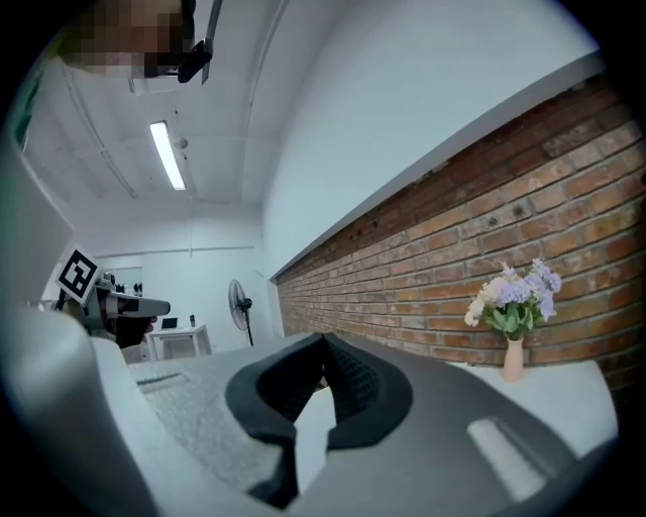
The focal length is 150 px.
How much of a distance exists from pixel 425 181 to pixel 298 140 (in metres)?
1.180

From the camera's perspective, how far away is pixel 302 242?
45.54 inches

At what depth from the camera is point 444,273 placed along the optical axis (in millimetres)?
444

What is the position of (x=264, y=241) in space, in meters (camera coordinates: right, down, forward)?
(-1.140, -0.291, 2.834)

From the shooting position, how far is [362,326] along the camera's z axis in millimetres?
815

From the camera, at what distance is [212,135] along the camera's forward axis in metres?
1.463

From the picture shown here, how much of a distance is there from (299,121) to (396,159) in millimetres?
1255

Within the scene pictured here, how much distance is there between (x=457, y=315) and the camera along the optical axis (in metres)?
0.395

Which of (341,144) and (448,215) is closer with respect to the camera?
(448,215)

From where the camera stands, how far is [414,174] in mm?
432

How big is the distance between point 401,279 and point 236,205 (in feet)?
11.516

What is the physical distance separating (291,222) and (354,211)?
32.88 inches

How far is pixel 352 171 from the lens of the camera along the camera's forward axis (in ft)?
2.001

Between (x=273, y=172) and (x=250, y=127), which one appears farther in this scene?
(x=273, y=172)

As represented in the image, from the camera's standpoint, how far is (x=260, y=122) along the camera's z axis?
150.9 centimetres

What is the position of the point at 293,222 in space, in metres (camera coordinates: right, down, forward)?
(-0.271, -0.304, 1.318)

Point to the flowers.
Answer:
[509, 302]

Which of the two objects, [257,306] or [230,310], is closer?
[230,310]
